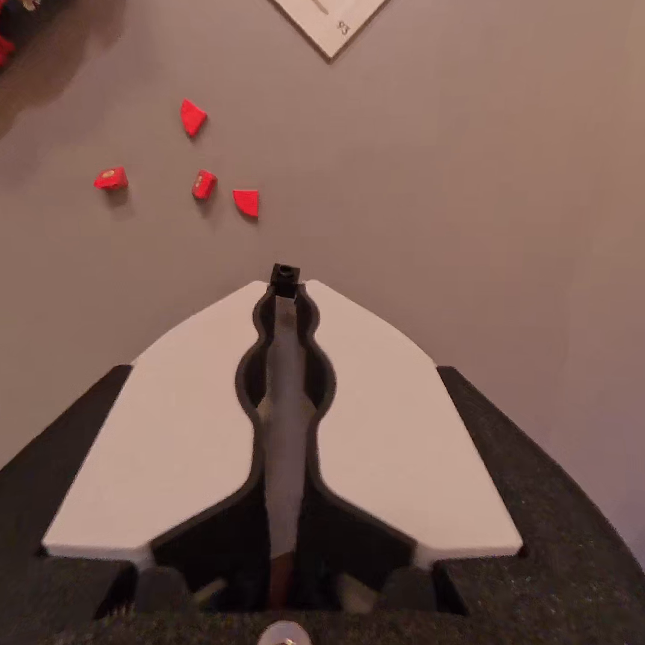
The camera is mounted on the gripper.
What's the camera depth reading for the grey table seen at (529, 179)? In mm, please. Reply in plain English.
Maybe 149 mm.
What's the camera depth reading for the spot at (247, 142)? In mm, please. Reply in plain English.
147 mm, roughly.
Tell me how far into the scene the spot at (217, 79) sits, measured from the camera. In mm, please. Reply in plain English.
The camera is 144 mm from the spot at (217, 79).
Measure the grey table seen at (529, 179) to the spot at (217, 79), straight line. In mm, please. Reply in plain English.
Somewhere around 98 mm.
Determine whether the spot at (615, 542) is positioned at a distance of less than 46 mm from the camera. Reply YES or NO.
NO
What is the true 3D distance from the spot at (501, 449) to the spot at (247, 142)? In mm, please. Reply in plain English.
That's roughly 114 mm.
